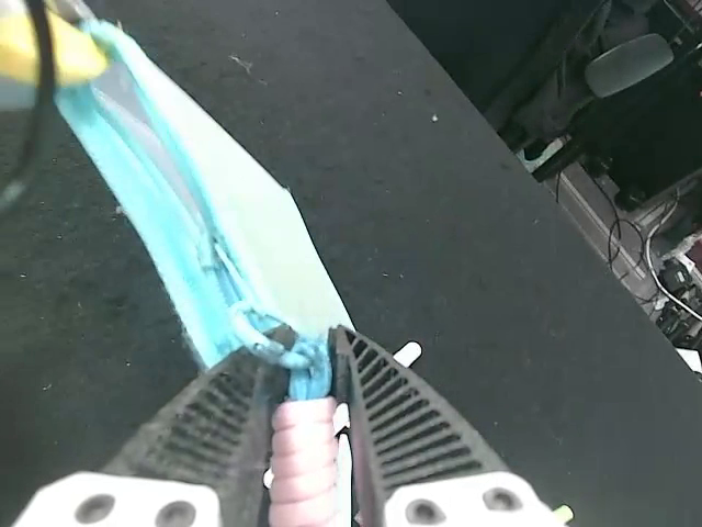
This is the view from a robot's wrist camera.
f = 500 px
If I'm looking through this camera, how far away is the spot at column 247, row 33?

about 44.6cm

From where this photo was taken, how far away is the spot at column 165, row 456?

about 8.4cm

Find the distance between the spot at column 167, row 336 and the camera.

about 32.4cm

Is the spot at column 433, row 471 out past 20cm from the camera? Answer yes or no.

no

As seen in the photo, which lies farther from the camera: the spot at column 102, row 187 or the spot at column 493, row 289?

the spot at column 493, row 289

